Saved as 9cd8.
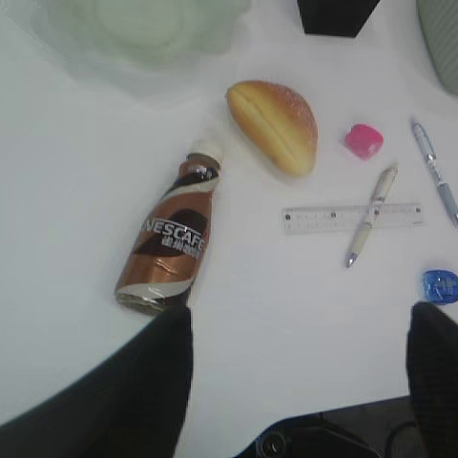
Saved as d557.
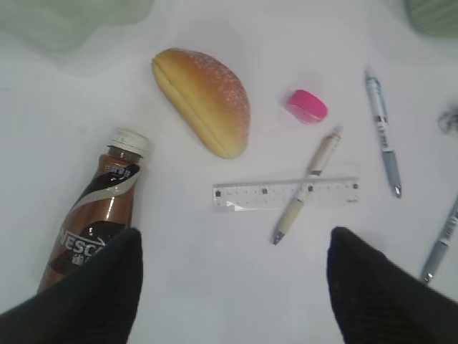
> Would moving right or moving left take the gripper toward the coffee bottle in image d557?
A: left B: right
A
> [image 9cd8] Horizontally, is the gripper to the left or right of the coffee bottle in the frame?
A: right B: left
A
